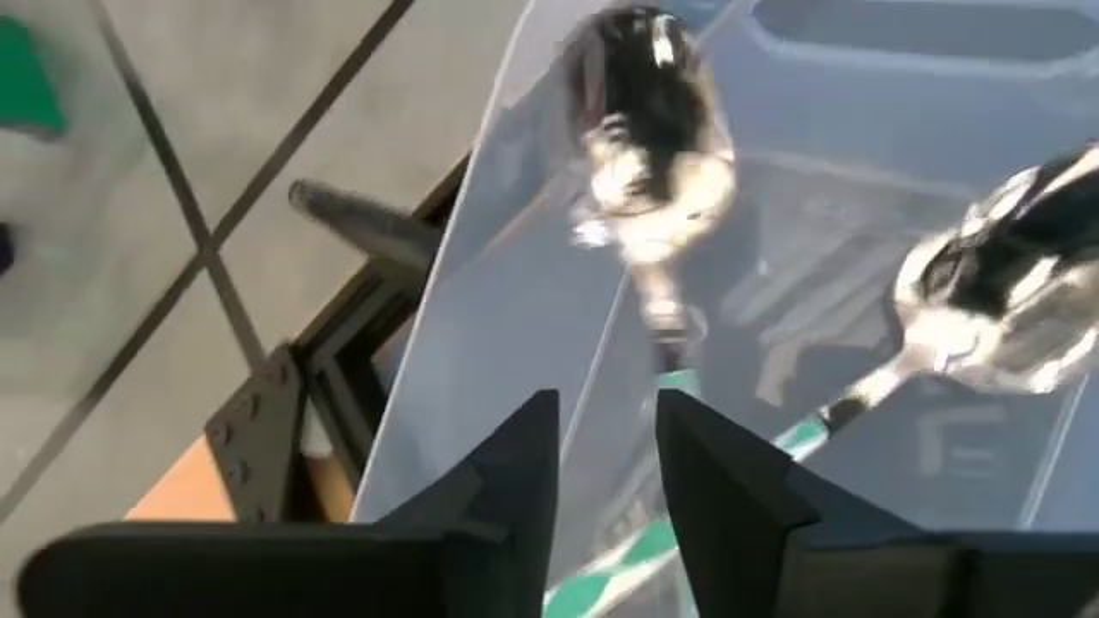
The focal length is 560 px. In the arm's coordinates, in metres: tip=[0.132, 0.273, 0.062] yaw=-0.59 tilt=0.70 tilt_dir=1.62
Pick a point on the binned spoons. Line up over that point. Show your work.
Binned spoons: at (644, 119)
Where the gripper would land: (674, 415)
Error right in the picture ≈ 0.005 m (as if seen from straight overhead; perspective puts the point's pixel left of the landing spot)
Error up in the picture ≈ 0.072 m
Picture right, in the arm's axes = (cos(yaw), sin(yaw)) = (cos(-0.59), sin(-0.59)) = (0.831, -0.556)
Picture up, in the arm's axes = (-sin(yaw), cos(yaw)) = (0.556, 0.831)
Move = error right * picture right + error up * picture up = 0.005 * (0.831, -0.556) + 0.072 * (0.556, 0.831) = (0.044, 0.057) m
Goal = tip + move = (0.132, 0.273) + (0.044, 0.057) = (0.176, 0.330) m
Length of the move = sqrt(0.044^2 + 0.057^2) = 0.072 m
Already lined up (within 0.02 m)? 0.072 >= 0.02, so no
